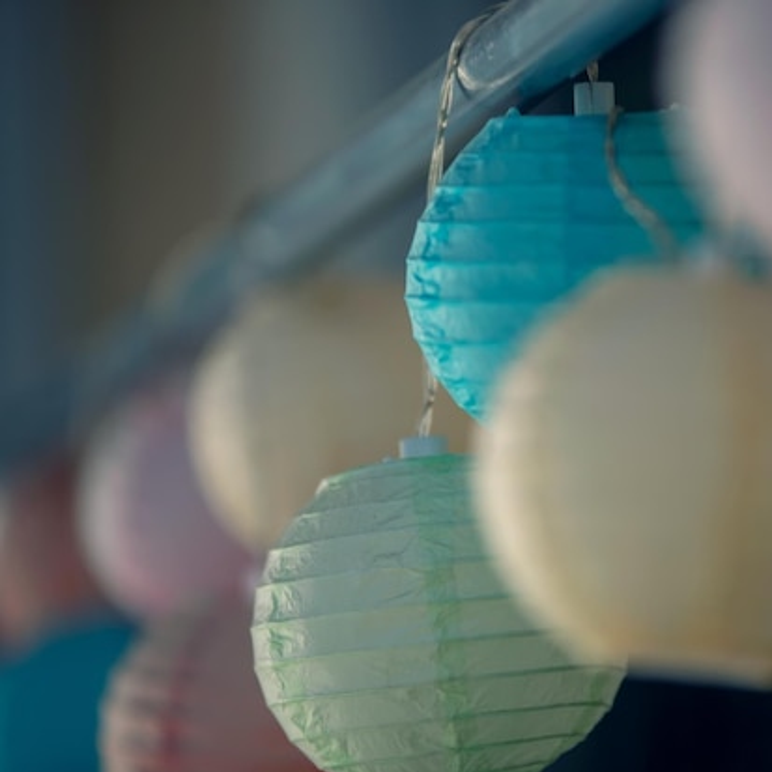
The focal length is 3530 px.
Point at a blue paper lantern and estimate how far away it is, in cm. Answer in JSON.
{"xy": [533, 234], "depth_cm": 72.1}
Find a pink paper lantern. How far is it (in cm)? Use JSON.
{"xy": [152, 509], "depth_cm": 105.3}
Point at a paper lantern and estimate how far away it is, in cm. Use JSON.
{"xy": [698, 477], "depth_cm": 59.7}
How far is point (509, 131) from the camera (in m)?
0.73
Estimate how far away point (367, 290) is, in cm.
87.0
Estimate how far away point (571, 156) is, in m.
0.73
